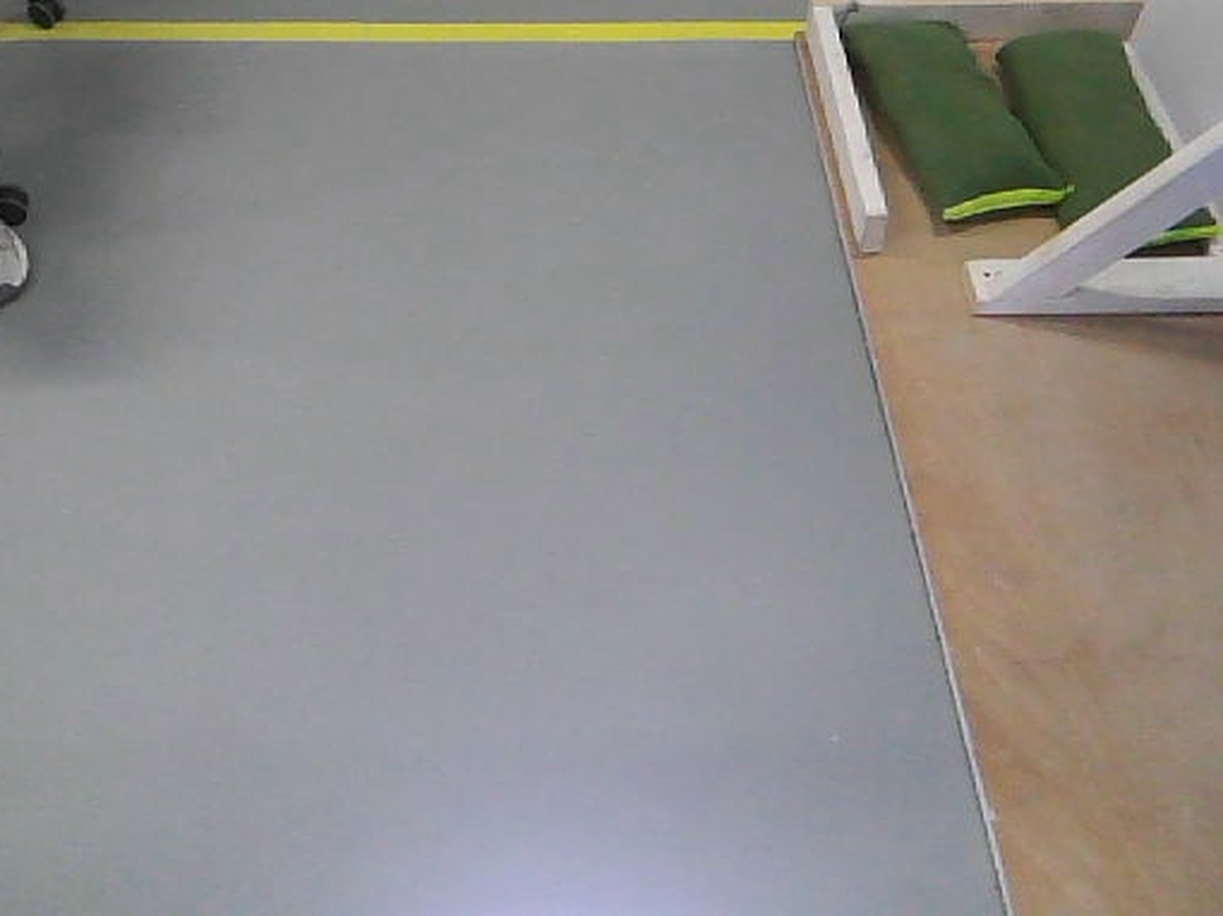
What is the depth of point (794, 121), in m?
1.95
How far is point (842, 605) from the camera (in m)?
1.40
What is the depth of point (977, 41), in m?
2.08
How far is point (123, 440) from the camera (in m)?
1.58
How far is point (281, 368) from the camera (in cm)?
164.2
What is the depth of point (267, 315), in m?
1.70
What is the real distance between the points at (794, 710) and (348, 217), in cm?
98.7
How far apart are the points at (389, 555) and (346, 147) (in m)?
0.77
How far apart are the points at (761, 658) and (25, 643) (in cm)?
86.5
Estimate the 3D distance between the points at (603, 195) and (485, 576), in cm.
68.1
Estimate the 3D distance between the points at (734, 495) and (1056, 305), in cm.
55.9
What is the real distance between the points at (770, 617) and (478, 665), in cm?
34.7
